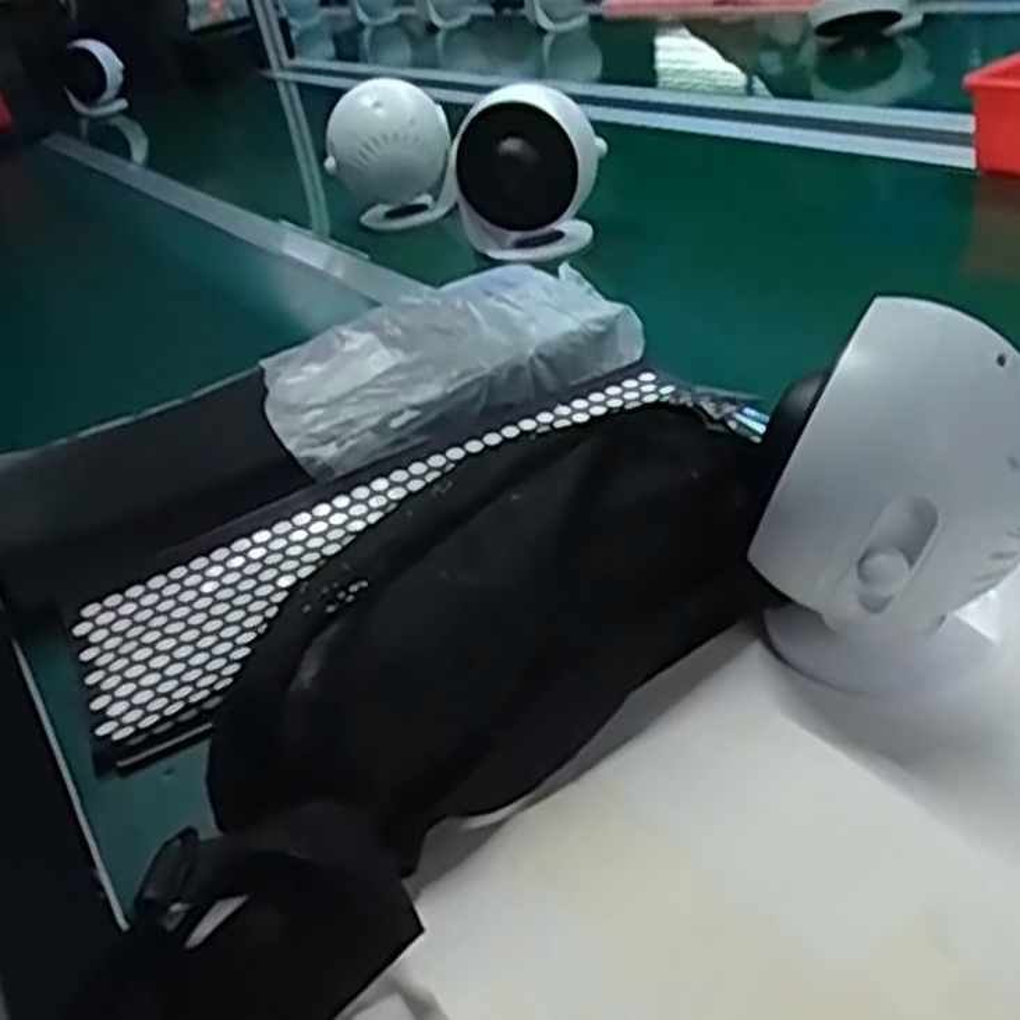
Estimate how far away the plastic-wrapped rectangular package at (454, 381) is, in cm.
66.5
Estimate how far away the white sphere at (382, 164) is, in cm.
104.6
